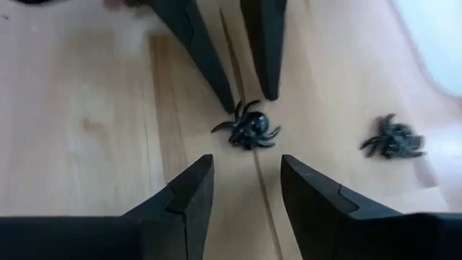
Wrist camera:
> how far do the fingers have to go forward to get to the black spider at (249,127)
1.5 cm
